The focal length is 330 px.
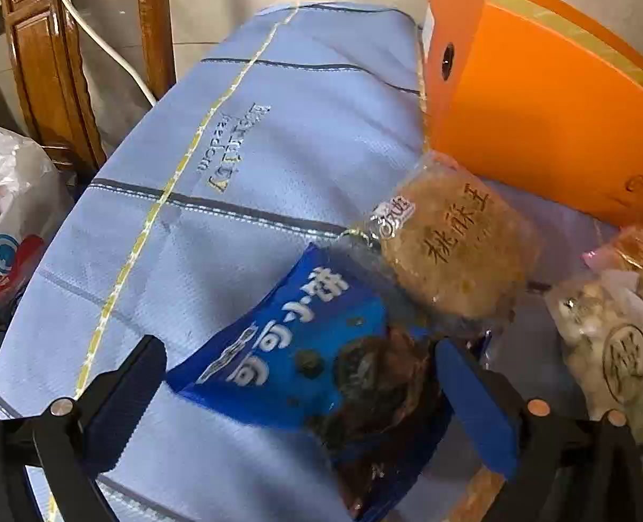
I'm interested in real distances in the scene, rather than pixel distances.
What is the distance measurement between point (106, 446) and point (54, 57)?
50.2 cm

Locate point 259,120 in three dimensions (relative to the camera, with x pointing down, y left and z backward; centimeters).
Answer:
(-9.6, 4.2, -20.7)

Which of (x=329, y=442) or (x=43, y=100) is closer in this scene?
(x=329, y=442)

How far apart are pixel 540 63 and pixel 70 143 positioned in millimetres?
585

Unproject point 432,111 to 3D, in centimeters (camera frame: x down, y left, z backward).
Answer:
(-10.1, -7.7, -19.9)

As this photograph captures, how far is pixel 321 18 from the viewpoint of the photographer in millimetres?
294

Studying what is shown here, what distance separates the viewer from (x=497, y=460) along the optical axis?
2.46 inches

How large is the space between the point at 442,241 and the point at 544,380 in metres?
0.10

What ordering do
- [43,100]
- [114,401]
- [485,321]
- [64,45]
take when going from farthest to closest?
[43,100], [64,45], [485,321], [114,401]

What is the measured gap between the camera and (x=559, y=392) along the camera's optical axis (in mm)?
133

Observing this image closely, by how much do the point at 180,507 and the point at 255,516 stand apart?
0.111ft

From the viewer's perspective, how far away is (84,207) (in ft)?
0.56

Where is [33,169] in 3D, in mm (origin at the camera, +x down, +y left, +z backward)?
(-123, 396, -307)

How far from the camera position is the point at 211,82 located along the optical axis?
0.23 m

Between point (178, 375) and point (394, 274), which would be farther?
point (394, 274)

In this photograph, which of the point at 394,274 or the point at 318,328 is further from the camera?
the point at 394,274

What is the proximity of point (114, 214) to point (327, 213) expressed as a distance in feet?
0.42

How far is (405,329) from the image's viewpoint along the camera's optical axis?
12.0cm

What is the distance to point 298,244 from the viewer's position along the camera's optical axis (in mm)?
165

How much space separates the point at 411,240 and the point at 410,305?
29 mm

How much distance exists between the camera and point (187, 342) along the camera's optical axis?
0.456 feet

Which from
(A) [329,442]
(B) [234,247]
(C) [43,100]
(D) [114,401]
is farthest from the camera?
(C) [43,100]

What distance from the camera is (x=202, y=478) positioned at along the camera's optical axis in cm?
11.2
